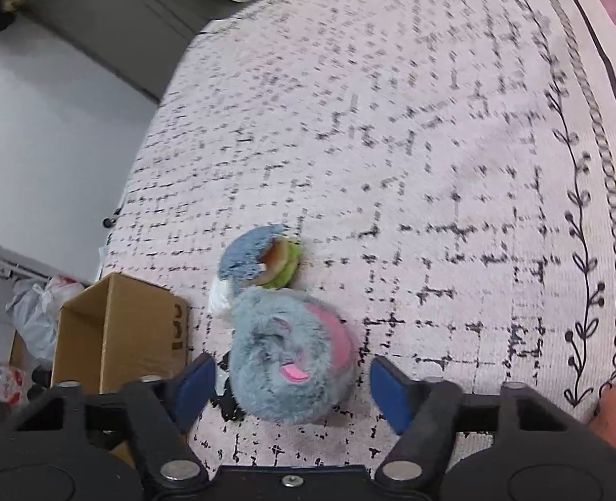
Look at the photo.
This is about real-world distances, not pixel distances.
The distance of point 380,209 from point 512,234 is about 98 mm.
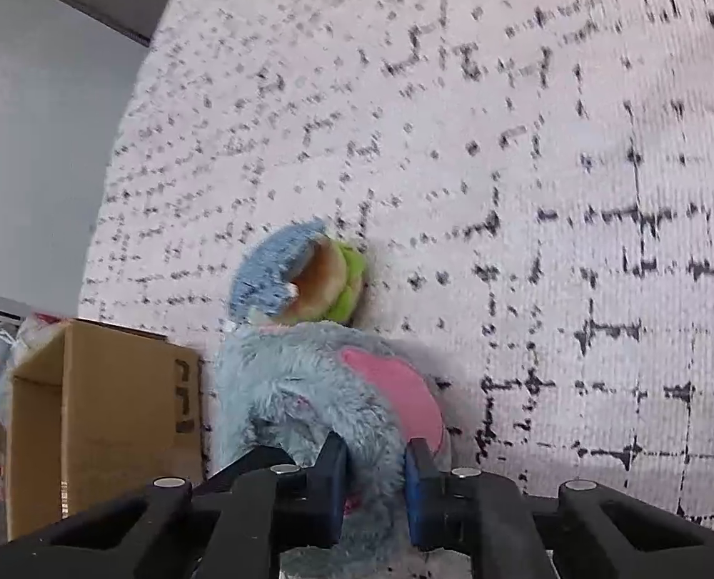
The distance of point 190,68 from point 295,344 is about 411 mm.
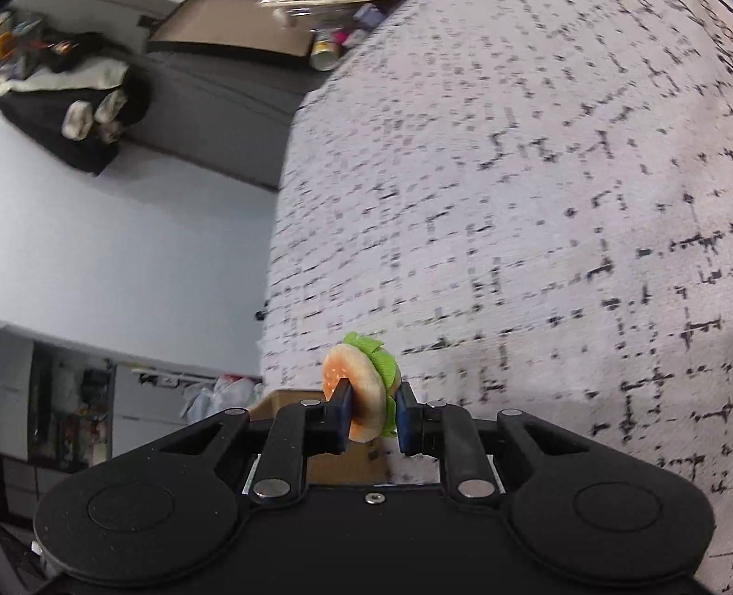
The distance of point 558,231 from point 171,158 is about 1656 mm.
